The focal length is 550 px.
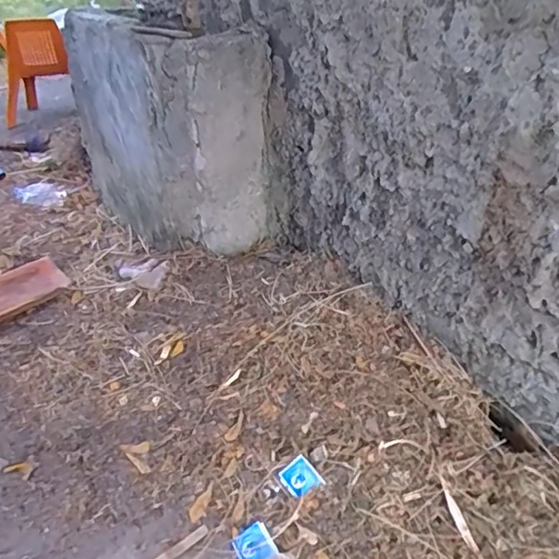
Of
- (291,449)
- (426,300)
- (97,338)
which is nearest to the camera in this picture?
(291,449)

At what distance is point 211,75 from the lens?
1236 mm

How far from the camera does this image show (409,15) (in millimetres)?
951

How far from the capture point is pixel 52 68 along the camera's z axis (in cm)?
232.1

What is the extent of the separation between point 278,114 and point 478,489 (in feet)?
2.94

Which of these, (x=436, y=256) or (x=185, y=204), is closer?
(x=436, y=256)

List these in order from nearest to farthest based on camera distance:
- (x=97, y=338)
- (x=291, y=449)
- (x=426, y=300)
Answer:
1. (x=291, y=449)
2. (x=426, y=300)
3. (x=97, y=338)

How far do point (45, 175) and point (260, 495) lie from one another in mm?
1526

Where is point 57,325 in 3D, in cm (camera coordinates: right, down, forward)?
(-55.8, 11.4, 138.4)

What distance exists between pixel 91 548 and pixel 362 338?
0.66 m

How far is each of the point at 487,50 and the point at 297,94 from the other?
0.48m

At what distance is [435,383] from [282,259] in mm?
487

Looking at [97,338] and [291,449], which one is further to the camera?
[97,338]

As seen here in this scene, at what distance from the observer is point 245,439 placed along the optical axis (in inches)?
42.01

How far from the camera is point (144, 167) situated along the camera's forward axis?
1496 millimetres

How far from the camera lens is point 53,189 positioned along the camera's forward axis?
1.93 meters

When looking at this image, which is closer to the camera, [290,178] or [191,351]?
[191,351]

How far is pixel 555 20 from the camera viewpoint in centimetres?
77.9

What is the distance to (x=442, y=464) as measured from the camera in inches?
38.67

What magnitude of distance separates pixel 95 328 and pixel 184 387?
30.4 centimetres

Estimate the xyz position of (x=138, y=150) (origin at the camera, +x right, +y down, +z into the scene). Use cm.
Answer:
(-38.4, -35.2, 147.8)

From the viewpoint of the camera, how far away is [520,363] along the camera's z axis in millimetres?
1047

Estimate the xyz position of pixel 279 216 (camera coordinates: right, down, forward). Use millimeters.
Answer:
(0, -172, 1484)
